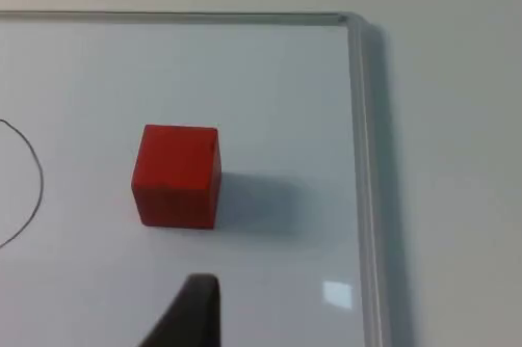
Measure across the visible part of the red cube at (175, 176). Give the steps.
Actual size: about 6.9 cm
Edge pixels: (174, 227), (178, 126)
Size in pixels = sqrt((178 - 174)^2 + (227 - 126)^2) = 101 px
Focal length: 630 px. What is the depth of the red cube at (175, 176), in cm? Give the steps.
Depth = focal length * actual size / size in pixels = 630 * 6.9 / 101 = 43.0 cm
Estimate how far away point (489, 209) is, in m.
0.442
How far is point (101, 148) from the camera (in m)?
0.487
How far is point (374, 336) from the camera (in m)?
0.382
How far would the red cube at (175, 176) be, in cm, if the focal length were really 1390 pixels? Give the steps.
Depth = focal length * actual size / size in pixels = 1390 * 6.9 / 101 = 95.0 cm
